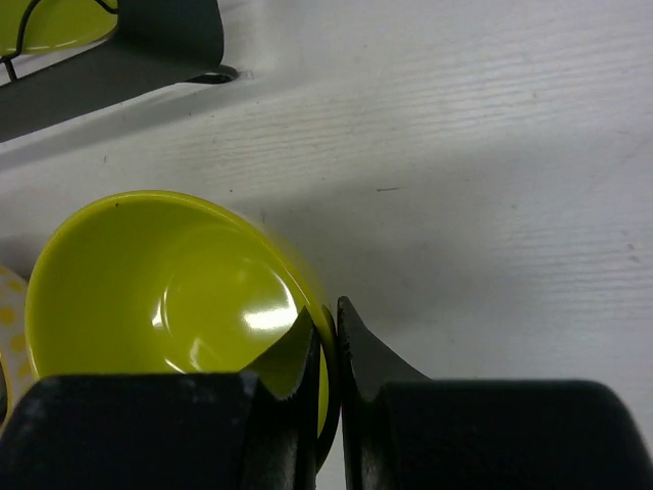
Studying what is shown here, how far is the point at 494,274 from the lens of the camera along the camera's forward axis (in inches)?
6.62

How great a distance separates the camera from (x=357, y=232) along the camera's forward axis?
0.183 meters

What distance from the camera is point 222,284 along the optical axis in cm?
16.8

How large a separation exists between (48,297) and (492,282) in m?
0.169

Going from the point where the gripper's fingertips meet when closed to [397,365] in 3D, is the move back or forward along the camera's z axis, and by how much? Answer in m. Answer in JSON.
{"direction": "back", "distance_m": 0.063}

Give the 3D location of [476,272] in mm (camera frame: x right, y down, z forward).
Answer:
(61, 9, 170)

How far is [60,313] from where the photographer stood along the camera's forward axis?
14.3 centimetres

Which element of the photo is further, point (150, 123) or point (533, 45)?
point (150, 123)

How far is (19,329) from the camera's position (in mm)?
215

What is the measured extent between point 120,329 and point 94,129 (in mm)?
120

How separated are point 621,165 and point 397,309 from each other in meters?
0.104

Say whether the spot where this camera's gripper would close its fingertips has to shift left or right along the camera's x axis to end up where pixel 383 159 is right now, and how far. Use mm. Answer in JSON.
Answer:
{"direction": "right", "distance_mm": 22}

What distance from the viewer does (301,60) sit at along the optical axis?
173 mm

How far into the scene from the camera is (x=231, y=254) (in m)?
0.164

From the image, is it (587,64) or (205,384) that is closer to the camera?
(205,384)

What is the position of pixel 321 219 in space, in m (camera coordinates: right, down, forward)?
(-0.006, -0.015, 0.188)

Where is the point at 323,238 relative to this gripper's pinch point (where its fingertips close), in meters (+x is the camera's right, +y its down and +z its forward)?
(-0.004, -0.024, 0.040)

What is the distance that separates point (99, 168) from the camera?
0.730 feet

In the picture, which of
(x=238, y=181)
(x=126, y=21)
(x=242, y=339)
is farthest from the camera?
(x=238, y=181)

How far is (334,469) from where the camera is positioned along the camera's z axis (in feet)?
0.723

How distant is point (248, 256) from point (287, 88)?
0.077 metres

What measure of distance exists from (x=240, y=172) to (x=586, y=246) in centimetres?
15.4

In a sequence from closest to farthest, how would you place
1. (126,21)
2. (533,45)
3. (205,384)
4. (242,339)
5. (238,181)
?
(205,384), (126,21), (533,45), (242,339), (238,181)

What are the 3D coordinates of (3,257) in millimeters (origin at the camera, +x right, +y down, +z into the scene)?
(-222, 4, 266)

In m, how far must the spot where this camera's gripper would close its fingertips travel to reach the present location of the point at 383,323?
0.050

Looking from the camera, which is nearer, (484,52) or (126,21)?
(126,21)

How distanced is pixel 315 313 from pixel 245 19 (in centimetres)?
14.0
